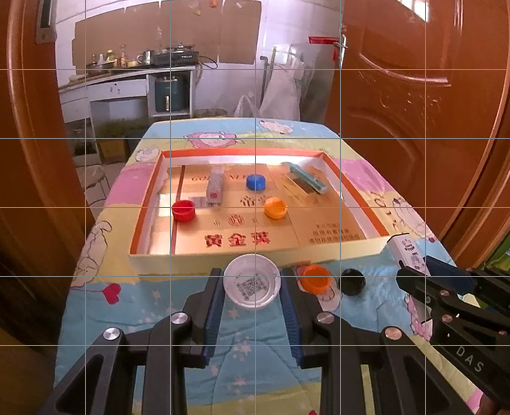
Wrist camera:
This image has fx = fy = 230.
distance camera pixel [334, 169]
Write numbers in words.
Thirty-eight centimetres.
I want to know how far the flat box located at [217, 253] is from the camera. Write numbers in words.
Twenty-one centimetres.
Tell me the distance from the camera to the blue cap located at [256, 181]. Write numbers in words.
Thirty-four centimetres.
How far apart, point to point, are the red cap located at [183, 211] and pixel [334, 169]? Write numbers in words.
Twenty-six centimetres.
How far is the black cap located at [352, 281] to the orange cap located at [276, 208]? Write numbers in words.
Thirteen centimetres.
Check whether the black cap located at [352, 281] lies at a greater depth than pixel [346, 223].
No.
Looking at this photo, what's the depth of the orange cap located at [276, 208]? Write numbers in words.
Thirty centimetres.
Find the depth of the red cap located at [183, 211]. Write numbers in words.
Twenty-eight centimetres.
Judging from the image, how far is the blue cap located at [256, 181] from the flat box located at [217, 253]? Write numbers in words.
Sixteen centimetres.
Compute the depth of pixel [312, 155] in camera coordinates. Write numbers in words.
Forty-two centimetres.
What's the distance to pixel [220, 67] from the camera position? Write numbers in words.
One hundred seventy-three centimetres.
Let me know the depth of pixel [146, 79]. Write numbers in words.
One hundred twenty-nine centimetres.
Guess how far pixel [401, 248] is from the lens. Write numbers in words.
Sixteen centimetres.
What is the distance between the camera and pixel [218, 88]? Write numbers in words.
One hundred eighty-three centimetres.
